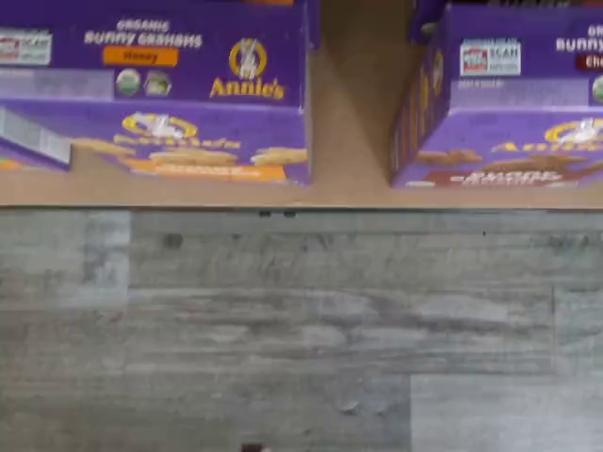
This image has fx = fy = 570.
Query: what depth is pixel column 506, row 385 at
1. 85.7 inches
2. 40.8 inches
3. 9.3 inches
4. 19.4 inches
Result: 4.
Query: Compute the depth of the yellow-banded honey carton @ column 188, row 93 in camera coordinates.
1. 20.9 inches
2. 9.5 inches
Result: 2.
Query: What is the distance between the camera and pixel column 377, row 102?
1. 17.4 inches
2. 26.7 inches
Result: 1.
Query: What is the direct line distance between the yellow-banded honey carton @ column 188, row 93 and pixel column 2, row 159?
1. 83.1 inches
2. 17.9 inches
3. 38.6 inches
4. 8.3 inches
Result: 4.
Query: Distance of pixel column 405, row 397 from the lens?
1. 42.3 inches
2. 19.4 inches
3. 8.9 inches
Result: 2.
